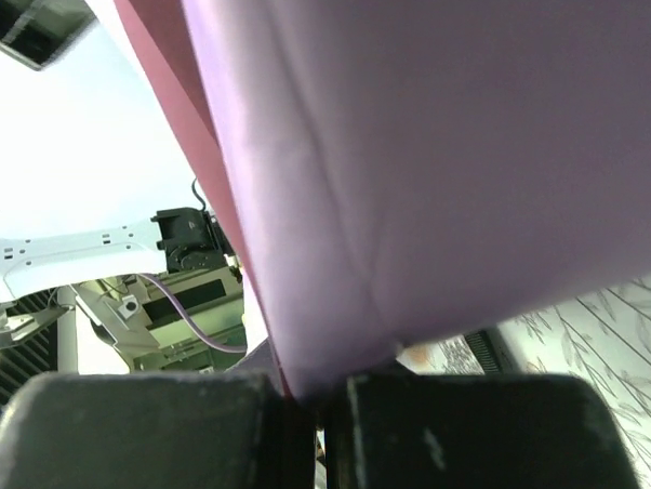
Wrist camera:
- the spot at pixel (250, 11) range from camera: 0.054 m.
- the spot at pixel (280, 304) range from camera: 0.068 m.
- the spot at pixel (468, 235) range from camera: 0.065 m.
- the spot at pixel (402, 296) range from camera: 0.067 m.
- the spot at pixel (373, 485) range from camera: 0.030 m.
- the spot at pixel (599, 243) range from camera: 0.066 m.
